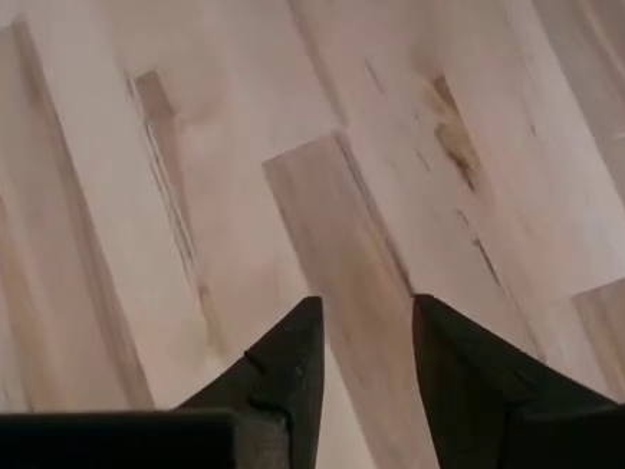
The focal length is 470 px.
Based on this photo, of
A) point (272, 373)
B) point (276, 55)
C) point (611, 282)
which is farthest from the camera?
point (276, 55)

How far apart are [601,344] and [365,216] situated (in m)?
0.107

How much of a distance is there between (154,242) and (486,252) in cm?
14.9

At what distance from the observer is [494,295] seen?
0.189m

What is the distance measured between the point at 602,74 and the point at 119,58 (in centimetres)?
21.6

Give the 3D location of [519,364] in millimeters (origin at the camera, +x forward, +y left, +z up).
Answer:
(70, -32, -20)

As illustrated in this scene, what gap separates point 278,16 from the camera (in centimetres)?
21.3

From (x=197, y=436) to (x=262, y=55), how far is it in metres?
0.204

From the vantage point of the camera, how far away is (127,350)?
0.221 meters

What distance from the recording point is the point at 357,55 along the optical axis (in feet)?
0.671

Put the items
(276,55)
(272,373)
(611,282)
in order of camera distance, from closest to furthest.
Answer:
(272,373)
(611,282)
(276,55)

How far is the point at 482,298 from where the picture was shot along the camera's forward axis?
0.624ft

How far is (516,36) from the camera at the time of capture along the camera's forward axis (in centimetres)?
19.1

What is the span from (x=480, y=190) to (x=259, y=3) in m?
0.131

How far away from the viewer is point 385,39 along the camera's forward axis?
7.96 inches

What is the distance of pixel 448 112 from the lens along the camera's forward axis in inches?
7.70

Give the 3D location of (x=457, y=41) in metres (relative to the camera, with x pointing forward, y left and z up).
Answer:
(0.196, -0.062, 0.082)

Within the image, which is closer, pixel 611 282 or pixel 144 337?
pixel 611 282

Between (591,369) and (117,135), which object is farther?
(117,135)

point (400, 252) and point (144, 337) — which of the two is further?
point (144, 337)

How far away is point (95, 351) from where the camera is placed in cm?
22.5

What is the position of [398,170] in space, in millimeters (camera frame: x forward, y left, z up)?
(199, -37, 27)

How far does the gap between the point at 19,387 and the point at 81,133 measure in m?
0.129
